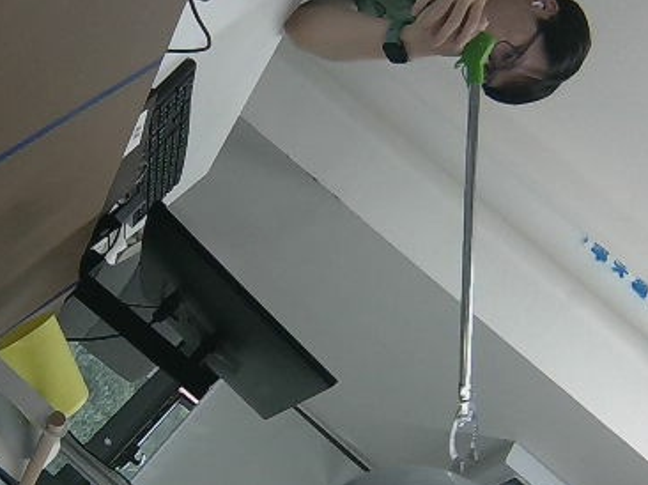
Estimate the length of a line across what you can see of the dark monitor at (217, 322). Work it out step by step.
Actual size ≈ 31.3 cm
Endpoints: (142, 246), (296, 403)
Size in pixels = sqrt((296 - 142)^2 + (403 - 246)^2) = 220 px
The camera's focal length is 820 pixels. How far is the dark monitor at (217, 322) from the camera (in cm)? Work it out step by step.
Distance = focal length * actual size / size in pixels = 820 * 31.3 / 220 = 116.7 cm
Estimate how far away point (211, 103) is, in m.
1.455
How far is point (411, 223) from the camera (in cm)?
243.6
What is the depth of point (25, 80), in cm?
58.9
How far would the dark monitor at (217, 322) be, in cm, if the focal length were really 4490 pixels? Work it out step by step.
Distance = focal length * actual size / size in pixels = 4490 * 31.3 / 220 = 638.8 cm
